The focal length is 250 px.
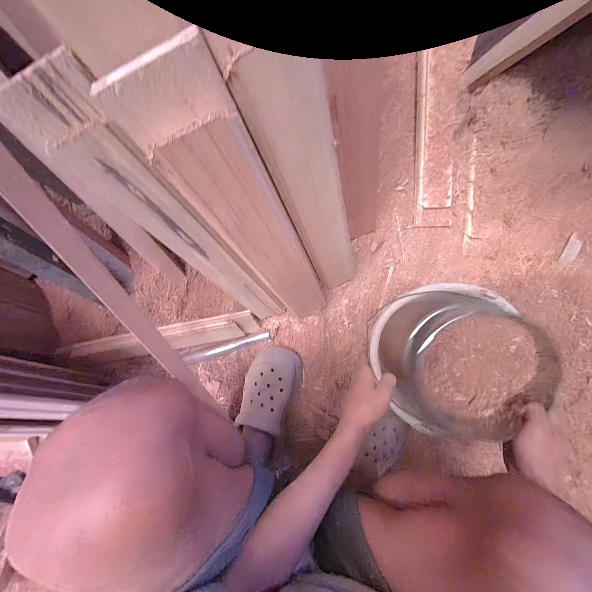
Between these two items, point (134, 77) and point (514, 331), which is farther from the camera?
point (514, 331)

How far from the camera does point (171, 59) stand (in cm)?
14.8

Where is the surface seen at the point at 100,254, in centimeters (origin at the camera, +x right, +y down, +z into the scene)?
(-39.2, -8.3, 50.6)

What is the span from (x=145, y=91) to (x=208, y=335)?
0.46 metres

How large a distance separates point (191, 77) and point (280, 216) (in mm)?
139

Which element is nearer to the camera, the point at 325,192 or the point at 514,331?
the point at 325,192

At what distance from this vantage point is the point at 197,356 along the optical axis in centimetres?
61.5

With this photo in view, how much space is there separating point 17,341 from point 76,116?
79.2cm

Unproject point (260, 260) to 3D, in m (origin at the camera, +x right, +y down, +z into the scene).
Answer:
(-0.046, -0.045, 0.321)

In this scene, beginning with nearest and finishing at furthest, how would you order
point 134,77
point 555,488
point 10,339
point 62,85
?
point 134,77 < point 62,85 < point 555,488 < point 10,339

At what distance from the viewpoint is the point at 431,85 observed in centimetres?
50.0

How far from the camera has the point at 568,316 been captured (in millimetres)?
481

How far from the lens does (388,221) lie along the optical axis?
55.0cm

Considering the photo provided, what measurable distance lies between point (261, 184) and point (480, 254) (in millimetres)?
514

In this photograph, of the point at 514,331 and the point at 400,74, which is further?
the point at 400,74

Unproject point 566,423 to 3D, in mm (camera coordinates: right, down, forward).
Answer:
(559, 262, 520)

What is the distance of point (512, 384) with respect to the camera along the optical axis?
0.36 meters

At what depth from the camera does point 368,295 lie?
54.5 centimetres

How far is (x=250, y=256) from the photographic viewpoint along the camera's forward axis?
0.31 metres

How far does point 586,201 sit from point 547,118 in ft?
0.61

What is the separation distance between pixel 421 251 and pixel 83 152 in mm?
558

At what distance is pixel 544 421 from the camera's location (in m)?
0.31

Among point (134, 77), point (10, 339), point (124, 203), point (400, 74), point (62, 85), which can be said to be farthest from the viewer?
point (10, 339)
